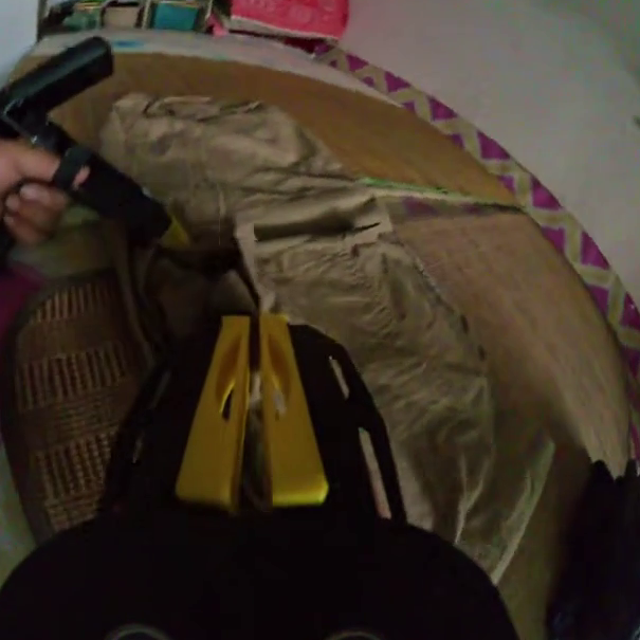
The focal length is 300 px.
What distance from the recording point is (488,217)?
1018 millimetres

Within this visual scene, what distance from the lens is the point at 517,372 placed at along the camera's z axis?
511 millimetres

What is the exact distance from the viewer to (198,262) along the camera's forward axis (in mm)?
282

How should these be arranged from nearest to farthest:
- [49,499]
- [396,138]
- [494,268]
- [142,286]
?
[49,499]
[142,286]
[494,268]
[396,138]

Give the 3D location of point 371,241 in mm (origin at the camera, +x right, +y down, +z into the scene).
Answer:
(81, -116, 449)

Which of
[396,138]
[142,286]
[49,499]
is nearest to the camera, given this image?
[49,499]

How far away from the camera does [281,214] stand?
14.89 inches

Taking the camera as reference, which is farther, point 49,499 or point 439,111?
point 439,111

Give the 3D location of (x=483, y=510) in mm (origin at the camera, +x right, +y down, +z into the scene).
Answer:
(207, 219, 297)

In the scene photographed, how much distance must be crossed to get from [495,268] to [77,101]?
1.093 meters

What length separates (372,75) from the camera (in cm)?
219.5

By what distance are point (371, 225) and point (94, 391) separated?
0.422 meters

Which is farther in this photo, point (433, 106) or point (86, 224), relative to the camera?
point (433, 106)

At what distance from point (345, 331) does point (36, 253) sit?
362 mm

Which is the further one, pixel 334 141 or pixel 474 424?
pixel 334 141

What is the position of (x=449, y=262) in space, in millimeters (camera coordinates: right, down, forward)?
(272, -115, 605)

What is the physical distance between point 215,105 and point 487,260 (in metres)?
0.729

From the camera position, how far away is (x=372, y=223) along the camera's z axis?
457 millimetres

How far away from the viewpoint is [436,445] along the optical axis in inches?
12.57

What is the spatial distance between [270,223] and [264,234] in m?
0.017

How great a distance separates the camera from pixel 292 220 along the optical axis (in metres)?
0.388

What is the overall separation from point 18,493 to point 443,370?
461 mm

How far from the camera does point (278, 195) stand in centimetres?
40.0
